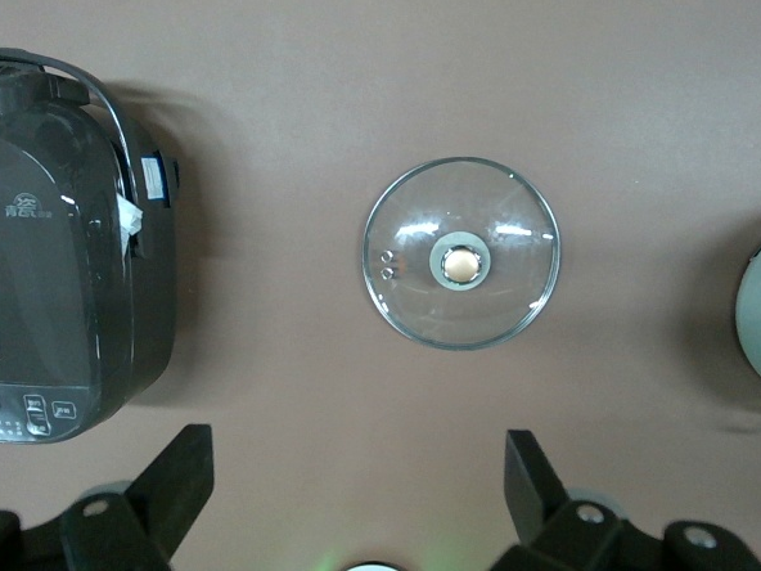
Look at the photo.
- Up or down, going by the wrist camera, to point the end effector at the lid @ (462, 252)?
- up
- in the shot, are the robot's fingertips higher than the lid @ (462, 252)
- no
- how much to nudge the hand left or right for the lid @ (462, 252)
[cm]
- right 8.9 centimetres
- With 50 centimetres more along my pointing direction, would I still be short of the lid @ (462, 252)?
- no
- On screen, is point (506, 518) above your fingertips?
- no
